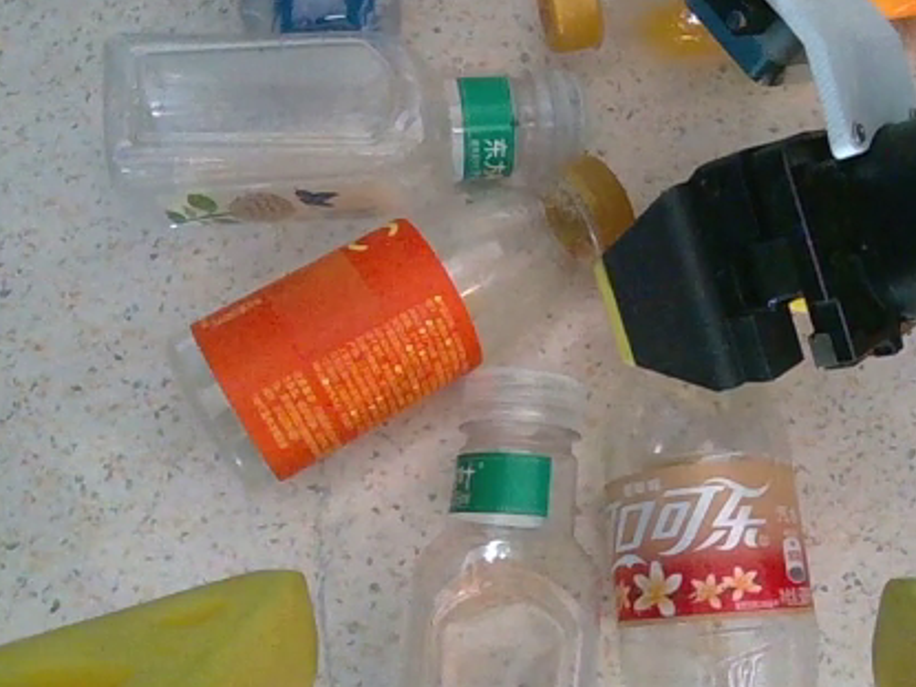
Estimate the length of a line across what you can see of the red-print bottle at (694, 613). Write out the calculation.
Physical span ≈ 5.8 cm
Edges: (618, 622), (811, 601)
Span in pixels = sqrt((811 - 618)^2 + (622 - 601)^2) = 194 px
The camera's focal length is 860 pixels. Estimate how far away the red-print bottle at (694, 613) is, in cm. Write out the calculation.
Distance = focal length * physical span / span in pixels = 860 * 5.8 / 194 = 25.7 cm
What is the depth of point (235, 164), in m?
0.281
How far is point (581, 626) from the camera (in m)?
0.262
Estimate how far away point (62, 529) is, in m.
0.291
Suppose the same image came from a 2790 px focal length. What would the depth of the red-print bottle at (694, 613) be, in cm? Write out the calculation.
Distance = focal length * physical span / span in pixels = 2790 * 5.8 / 194 = 83.4 cm
